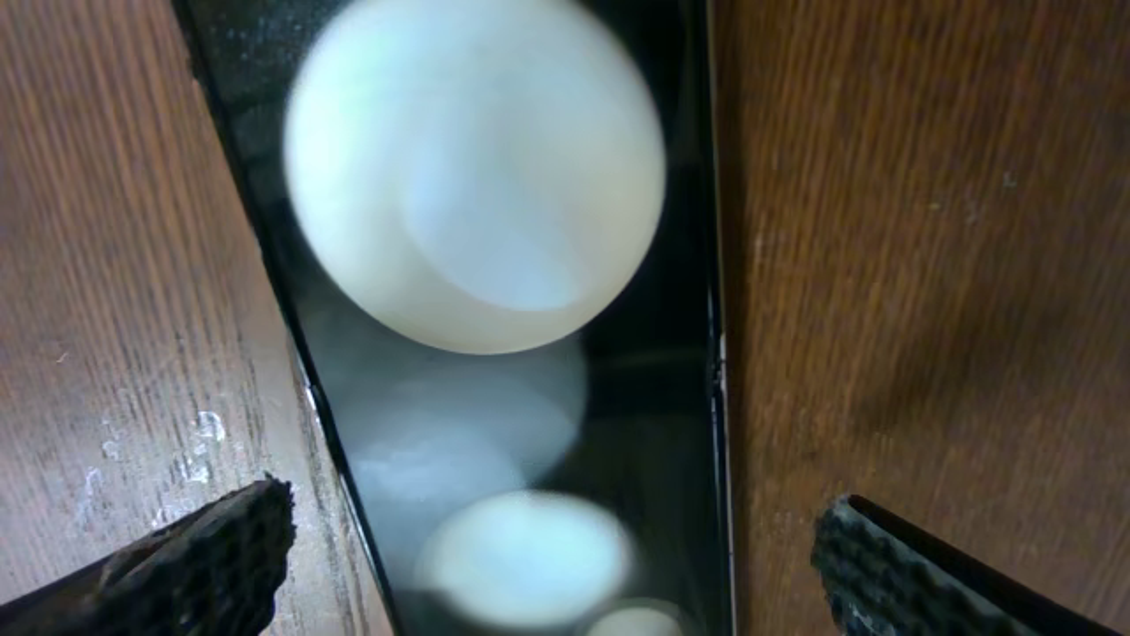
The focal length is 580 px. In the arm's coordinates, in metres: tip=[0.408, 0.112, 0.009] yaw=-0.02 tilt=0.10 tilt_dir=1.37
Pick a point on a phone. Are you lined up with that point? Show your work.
Phone: at (578, 421)
Spot straight below the gripper: (559, 473)
Offset right in the image ≈ 0.003 m
Offset up in the image ≈ 0.011 m
Image right, in the arm's axes = (cos(yaw), sin(yaw)) = (cos(-0.02), sin(-0.02)) = (1.000, -0.020)
Image up, in the arm's axes = (-sin(yaw), cos(yaw)) = (0.020, 1.000)
Move = offset right · image right + offset up · image up = 0.003 · (1.000, -0.020) + 0.011 · (0.020, 1.000) = (0.003, 0.011) m
Target = tip + move = (0.408, 0.112) + (0.003, 0.011) = (0.411, 0.123) m
Length of the move = √(0.003² + 0.011²) = 0.011 m
Lined up (within 0.02 m)? 0.011 < 0.02, so yes
